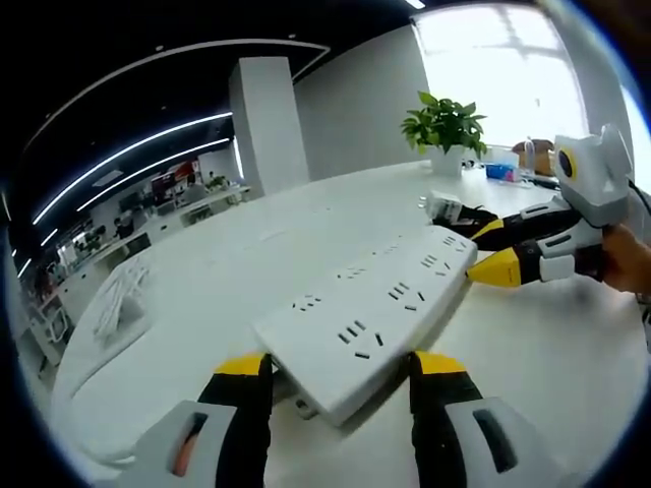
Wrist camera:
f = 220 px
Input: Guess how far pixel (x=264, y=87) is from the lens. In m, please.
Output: 1.945
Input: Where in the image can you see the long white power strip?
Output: (x=356, y=315)
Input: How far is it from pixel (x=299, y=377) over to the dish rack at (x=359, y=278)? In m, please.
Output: can't see any dish rack
